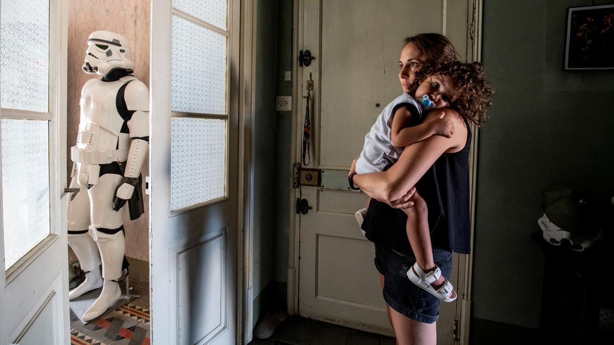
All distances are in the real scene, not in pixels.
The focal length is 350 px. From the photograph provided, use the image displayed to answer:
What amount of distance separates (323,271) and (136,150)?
1.40 meters

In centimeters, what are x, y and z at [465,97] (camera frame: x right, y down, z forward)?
(45, -21, 98)

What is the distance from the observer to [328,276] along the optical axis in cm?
228

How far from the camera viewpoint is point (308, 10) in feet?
7.14

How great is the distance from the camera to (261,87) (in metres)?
2.10

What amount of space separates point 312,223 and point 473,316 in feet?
3.53

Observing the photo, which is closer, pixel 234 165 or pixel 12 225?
pixel 12 225

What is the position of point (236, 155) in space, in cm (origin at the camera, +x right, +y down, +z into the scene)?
(-40, -10, 196)

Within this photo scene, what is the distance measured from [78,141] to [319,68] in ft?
5.44

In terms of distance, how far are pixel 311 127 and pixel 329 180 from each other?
360 millimetres

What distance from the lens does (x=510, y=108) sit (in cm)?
182

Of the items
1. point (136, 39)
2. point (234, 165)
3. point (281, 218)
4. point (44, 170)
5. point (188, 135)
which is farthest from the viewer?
point (136, 39)

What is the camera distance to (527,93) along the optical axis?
1796 mm

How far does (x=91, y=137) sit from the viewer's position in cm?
224

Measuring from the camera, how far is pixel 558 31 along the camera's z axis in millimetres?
1738

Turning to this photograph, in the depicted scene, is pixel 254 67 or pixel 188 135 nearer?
pixel 188 135

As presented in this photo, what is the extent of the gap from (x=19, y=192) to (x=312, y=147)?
4.99ft

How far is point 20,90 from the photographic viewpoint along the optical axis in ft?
3.32

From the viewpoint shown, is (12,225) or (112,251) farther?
(112,251)

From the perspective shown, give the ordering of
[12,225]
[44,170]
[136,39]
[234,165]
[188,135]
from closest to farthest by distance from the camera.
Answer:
[12,225]
[44,170]
[188,135]
[234,165]
[136,39]

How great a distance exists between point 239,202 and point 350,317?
41.2 inches

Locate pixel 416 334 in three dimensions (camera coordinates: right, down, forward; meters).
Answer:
(0.33, 0.49, 1.06)

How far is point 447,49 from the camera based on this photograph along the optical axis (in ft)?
3.42
